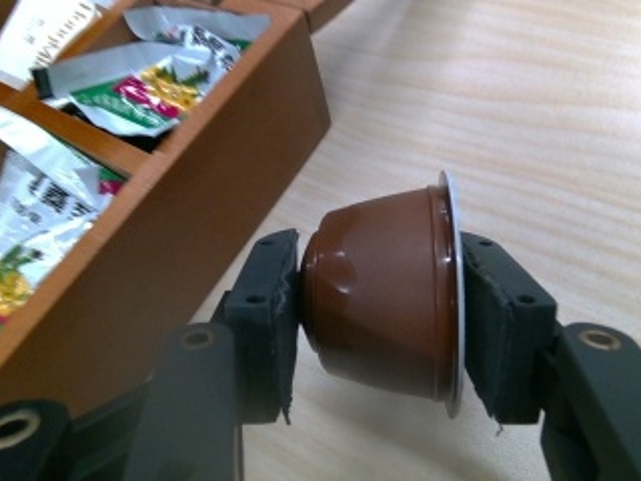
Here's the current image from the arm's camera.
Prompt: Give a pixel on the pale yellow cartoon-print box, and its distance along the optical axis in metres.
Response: Not in the image.

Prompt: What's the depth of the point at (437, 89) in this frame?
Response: 0.174 m.

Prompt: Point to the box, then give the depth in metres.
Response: (213, 189), 0.131 m

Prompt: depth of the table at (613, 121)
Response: 0.151 m.

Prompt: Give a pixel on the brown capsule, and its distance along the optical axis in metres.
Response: (383, 301), 0.082 m

